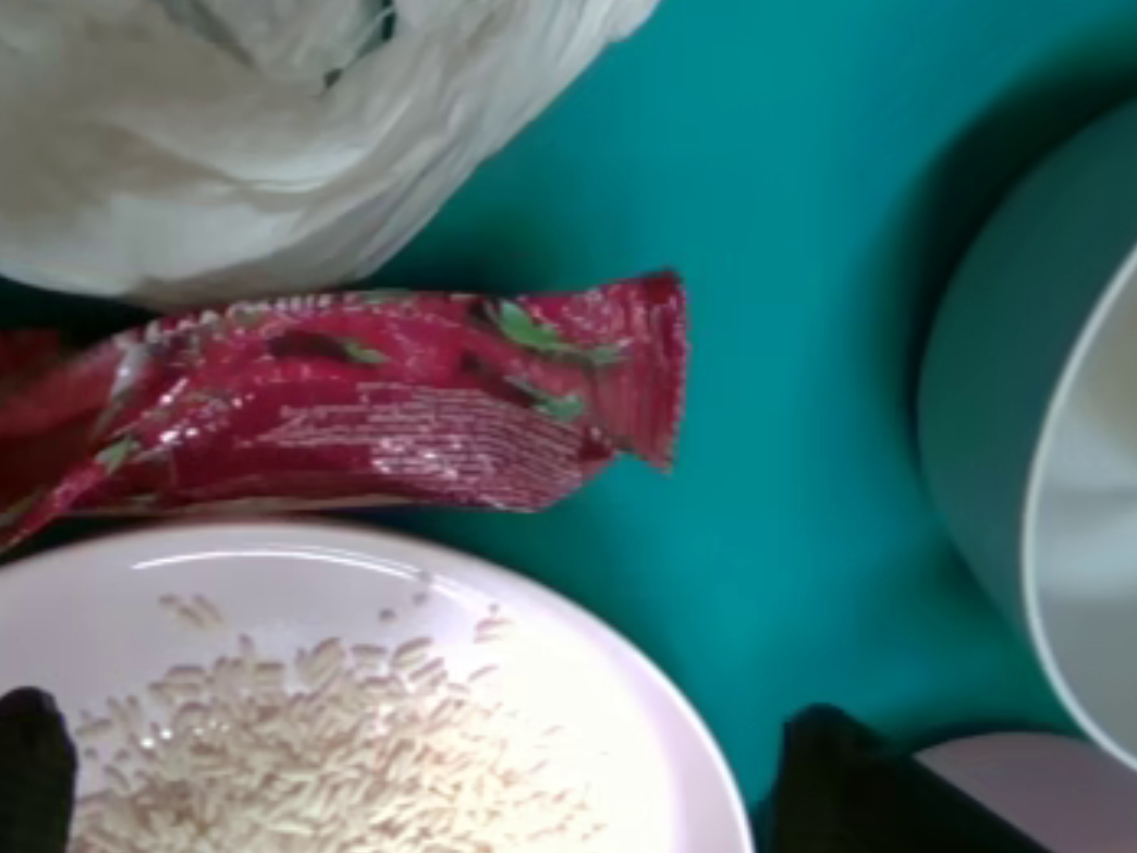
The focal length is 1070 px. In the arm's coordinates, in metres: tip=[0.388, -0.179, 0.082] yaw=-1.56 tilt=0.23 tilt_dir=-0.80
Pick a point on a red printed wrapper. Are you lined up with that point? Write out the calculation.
Red printed wrapper: at (347, 400)
Going straight down, the gripper lands at: (349, 468)
Offset right in the picture ≈ 0.000 m
Offset up in the picture ≈ 0.011 m
Picture right, in the arm's axes = (cos(yaw), sin(yaw)) = (cos(-1.56), sin(-1.56)) = (0.011, -1.000)
Picture up, in the arm's axes = (-sin(yaw), cos(yaw)) = (1.000, 0.011)
Move = offset right × picture right + offset up × picture up = 0.000 × (0.011, -1.000) + 0.011 × (1.000, 0.011) = (0.011, 0.000) m
New position = tip + move = (0.388, -0.179) + (0.011, 0.000) = (0.399, -0.179) m
Length of the move = √(0.011² + 0.000²) = 0.011 m
Lined up (within 0.02 m)? 0.011 < 0.02, so yes
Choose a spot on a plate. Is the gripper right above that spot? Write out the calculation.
Plate: at (57, 625)
Going straight down, the gripper lands at: (349, 468)
Offset right in the picture ≈ -0.046 m
Offset up in the picture ≈ -0.029 m
Picture right, in the arm's axes = (cos(yaw), sin(yaw)) = (cos(-1.56), sin(-1.56)) = (0.011, -1.000)
Picture up, in the arm's axes = (-sin(yaw), cos(yaw)) = (1.000, 0.011)
Move = offset right × picture right + offset up × picture up = -0.046 × (0.011, -1.000) + (-0.029) × (1.000, 0.011) = (-0.030, 0.046) m
New position = tip + move = (0.388, -0.179) + (-0.030, 0.046) = (0.358, -0.133) m
Length of the move = √((-0.030)² + 0.046²) = 0.055 m
Lined up (within 0.02 m)? 0.055 ≥ 0.02, so no
